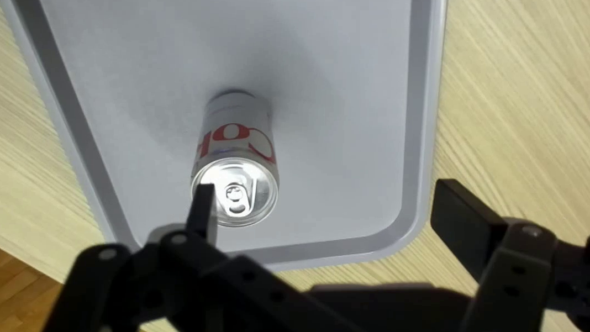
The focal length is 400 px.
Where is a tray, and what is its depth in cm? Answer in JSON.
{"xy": [344, 95], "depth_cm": 32.9}
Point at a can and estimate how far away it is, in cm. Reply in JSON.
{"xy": [237, 133], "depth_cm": 25.7}
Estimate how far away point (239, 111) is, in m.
0.288
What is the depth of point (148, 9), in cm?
29.3
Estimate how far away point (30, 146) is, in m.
0.351
